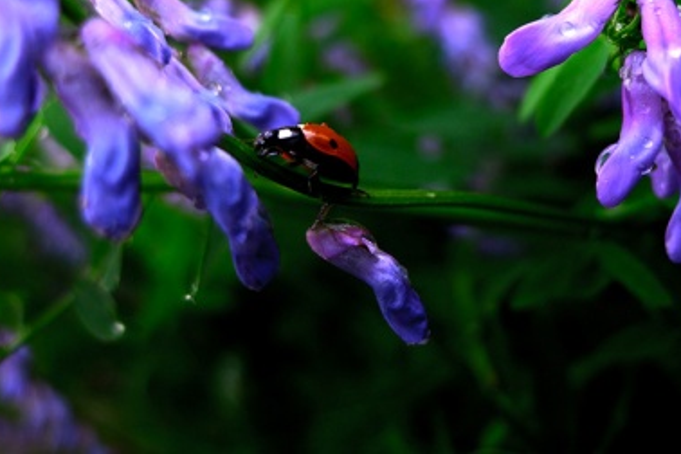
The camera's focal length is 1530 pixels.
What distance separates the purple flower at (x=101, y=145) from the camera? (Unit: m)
About 0.096 metres.
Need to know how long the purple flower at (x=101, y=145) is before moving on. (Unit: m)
About 0.012 metres.
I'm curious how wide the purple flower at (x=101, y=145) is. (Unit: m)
About 0.003 metres.
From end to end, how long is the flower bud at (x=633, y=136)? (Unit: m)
About 0.010 metres.
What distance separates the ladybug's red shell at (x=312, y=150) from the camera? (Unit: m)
About 0.111 metres.
